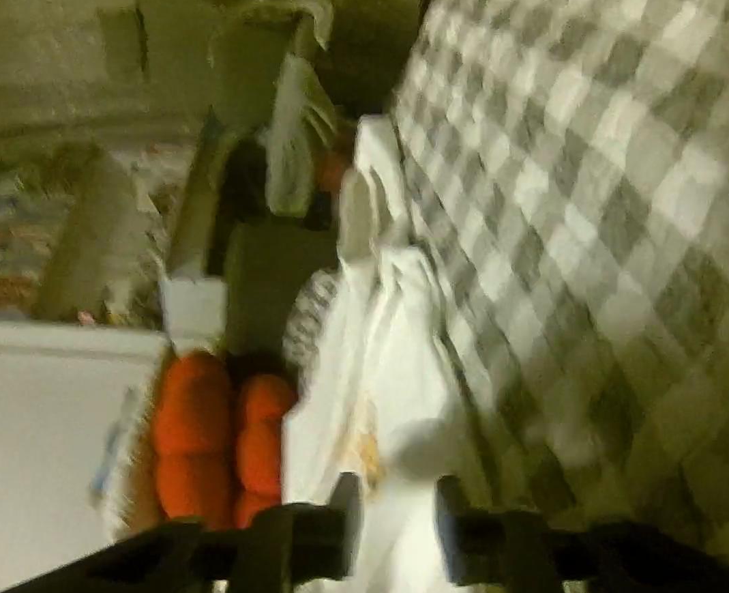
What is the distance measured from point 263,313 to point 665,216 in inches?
28.38

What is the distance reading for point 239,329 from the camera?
0.796m

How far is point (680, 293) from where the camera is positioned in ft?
0.298

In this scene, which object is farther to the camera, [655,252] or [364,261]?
[364,261]

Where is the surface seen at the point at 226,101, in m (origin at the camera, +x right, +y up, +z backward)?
(-0.428, 0.615, -1.458)

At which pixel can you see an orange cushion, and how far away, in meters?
(213, 429), 0.711 meters

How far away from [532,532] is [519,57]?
0.532 feet

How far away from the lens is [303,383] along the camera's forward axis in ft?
2.483

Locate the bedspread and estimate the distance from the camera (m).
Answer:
[663,218], 0.097 m

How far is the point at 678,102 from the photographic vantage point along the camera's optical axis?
9.5 cm

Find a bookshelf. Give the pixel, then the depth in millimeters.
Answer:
[16, 238], 1560 millimeters

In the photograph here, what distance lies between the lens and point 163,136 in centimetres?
189.6

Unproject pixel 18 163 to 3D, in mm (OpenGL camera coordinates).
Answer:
(-1484, 624, -1761)

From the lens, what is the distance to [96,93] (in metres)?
1.666

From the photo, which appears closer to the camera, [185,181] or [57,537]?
[57,537]

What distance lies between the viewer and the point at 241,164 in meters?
1.778

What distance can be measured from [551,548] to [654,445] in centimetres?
3.9

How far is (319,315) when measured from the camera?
2.453ft

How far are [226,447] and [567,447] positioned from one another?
67.8cm

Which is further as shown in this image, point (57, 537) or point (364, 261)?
point (57, 537)
